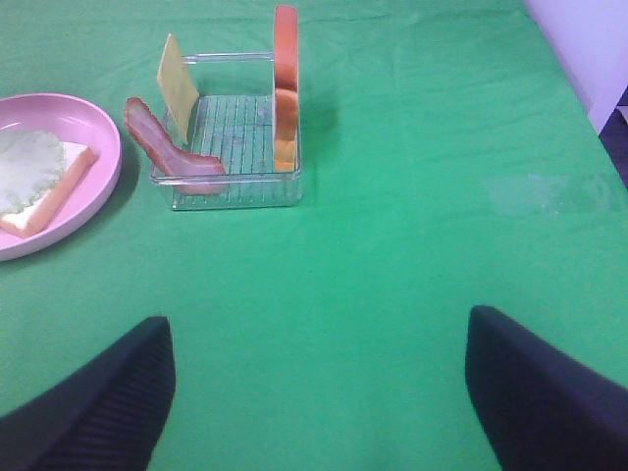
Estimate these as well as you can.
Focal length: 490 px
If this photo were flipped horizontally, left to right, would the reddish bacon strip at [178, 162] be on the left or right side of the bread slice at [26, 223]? left
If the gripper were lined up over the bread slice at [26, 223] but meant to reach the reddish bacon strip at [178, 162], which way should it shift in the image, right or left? right
